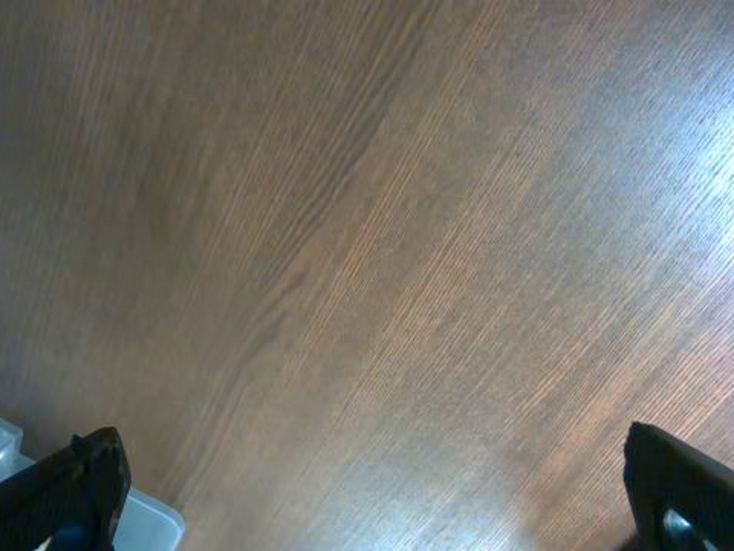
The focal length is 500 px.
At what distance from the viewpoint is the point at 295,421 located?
0.39 m

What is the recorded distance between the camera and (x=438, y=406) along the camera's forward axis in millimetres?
364

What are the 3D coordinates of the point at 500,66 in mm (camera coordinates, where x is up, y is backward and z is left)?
(121, -286, -77)

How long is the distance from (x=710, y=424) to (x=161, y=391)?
406 millimetres

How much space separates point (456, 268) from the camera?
329 mm

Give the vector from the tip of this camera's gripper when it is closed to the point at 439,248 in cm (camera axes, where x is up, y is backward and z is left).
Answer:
(5.2, -23.2, -4.8)

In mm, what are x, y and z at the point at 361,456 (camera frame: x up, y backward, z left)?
(-142, -390, 4)

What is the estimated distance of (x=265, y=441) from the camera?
1.314 feet

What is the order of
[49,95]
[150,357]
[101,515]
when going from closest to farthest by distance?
1. [101,515]
2. [49,95]
3. [150,357]

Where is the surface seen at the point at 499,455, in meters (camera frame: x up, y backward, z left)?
(-0.134, -0.369, -0.098)

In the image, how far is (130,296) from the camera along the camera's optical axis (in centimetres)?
37.8

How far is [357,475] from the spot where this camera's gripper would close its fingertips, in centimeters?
32.6

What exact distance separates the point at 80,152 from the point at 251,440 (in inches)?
9.93

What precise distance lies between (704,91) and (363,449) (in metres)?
0.33

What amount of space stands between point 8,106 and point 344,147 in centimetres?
24.4

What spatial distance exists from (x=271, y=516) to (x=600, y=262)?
0.33m

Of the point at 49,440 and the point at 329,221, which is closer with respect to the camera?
the point at 329,221

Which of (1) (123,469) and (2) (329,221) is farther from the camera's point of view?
(2) (329,221)

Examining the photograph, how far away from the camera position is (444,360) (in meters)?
0.35

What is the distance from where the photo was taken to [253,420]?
396 millimetres

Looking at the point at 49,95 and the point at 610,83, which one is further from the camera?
the point at 49,95

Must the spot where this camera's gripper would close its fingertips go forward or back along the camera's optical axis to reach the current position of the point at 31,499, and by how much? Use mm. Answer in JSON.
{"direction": "back", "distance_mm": 24}

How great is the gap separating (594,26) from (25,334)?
1.541 ft

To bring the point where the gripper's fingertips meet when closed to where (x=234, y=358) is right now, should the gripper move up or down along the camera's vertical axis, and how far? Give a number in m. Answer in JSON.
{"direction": "down", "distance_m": 0.029}

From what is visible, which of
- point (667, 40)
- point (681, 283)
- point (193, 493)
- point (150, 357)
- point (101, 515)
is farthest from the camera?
point (193, 493)

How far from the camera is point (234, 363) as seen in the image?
38.1 cm

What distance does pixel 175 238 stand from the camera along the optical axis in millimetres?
356
